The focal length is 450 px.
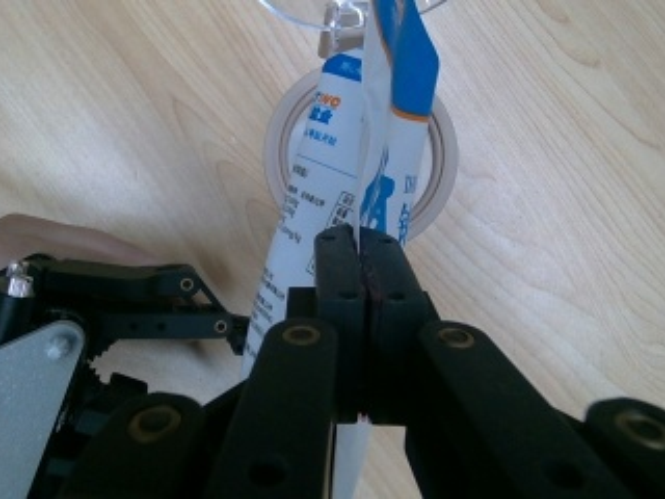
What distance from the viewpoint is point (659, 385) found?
0.292 metres

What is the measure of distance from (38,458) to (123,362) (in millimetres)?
159

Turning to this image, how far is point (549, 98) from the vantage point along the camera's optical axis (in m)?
0.282

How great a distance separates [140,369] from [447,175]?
0.692 feet

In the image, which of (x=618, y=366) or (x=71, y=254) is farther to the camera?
(x=618, y=366)

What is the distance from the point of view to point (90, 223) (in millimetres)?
266

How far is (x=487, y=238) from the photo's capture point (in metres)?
0.282

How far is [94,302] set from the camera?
0.165 meters

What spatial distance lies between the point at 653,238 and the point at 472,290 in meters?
0.119

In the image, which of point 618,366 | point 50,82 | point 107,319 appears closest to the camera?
point 107,319

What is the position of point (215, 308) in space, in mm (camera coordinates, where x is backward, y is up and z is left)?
(-184, -24, 48)

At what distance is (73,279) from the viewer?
0.156 meters

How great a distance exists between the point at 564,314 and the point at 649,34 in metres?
0.181

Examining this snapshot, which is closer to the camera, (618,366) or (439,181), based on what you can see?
(439,181)

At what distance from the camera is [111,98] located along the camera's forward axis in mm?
265

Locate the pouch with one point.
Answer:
(364, 156)

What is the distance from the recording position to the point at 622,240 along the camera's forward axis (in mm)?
288

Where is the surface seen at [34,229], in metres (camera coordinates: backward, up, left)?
(-0.194, 0.009, 0.133)
